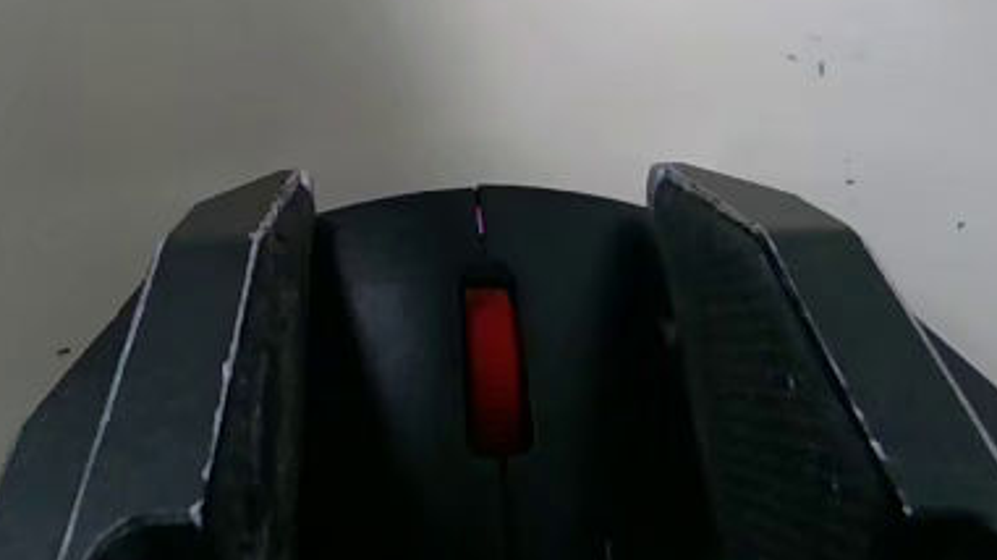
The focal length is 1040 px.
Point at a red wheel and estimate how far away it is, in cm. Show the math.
Position in the image: (493, 357)
Opposite edges: (493, 280), (500, 455)
Size in pixels = sqrt((500 - 493)**2 + (455 - 280)**2) = 175 px
True size ~ 1.6 cm
Depth = focal length * true size / size in pixels = 1040 * 1.6 / 175 = 9.5 cm
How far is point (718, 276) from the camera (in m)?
0.084
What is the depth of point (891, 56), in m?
0.133
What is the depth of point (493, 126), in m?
0.130
